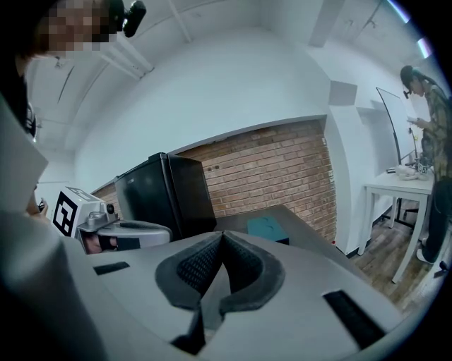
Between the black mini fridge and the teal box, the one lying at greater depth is the teal box.
